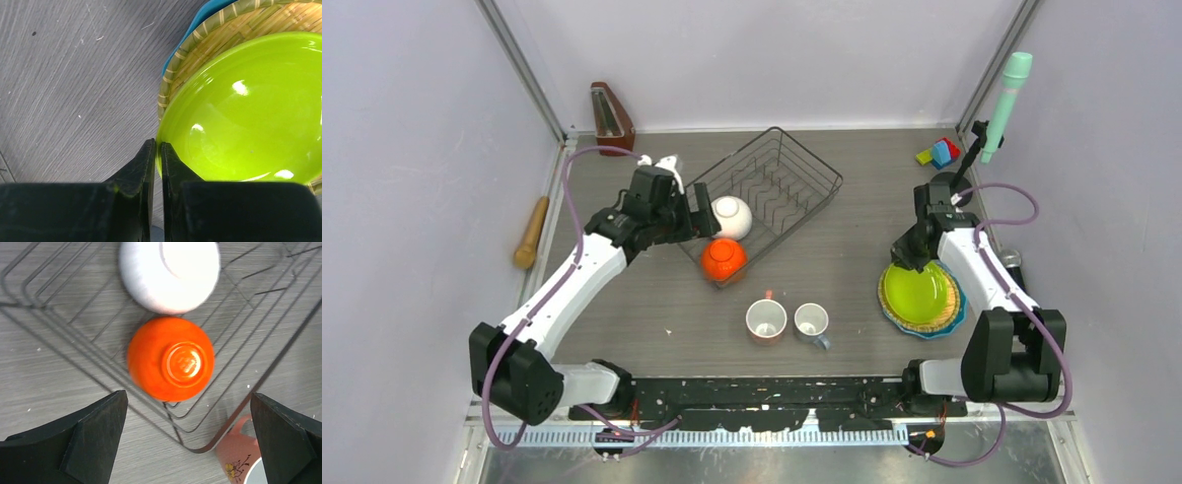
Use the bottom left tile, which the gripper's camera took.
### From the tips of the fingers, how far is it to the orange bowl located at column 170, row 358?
Close to 95 millimetres.

